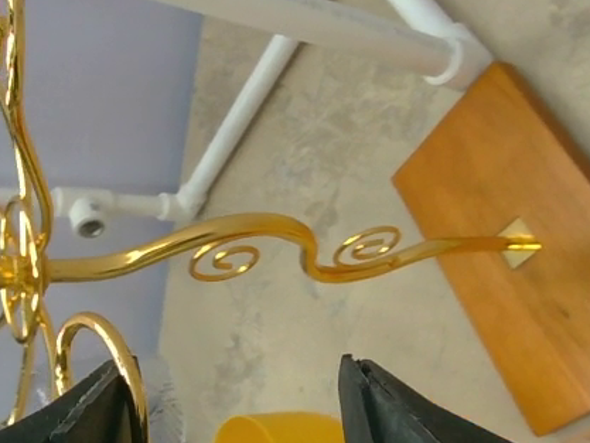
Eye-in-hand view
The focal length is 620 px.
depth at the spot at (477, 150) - 43 cm
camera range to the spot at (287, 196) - 62 cm
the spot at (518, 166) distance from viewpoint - 40 cm
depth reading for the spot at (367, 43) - 37 cm
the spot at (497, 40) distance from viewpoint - 45 cm
